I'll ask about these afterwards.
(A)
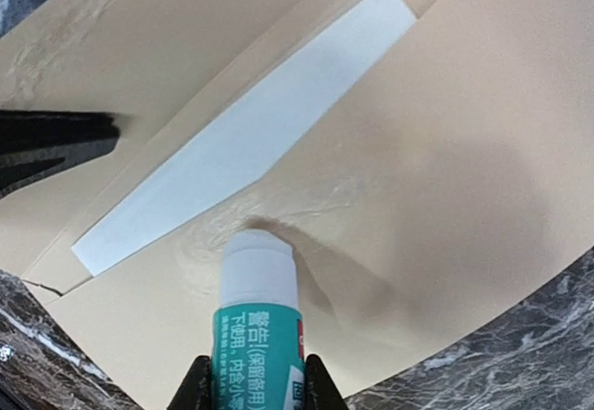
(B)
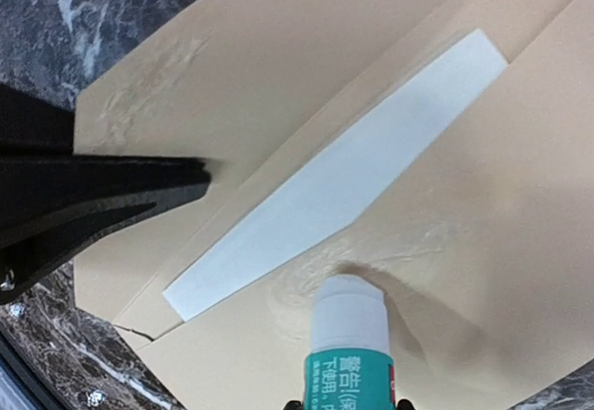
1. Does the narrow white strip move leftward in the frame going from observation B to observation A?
Yes
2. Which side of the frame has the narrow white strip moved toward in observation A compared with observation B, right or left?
Left
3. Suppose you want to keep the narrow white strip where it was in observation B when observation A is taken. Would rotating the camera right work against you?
Yes
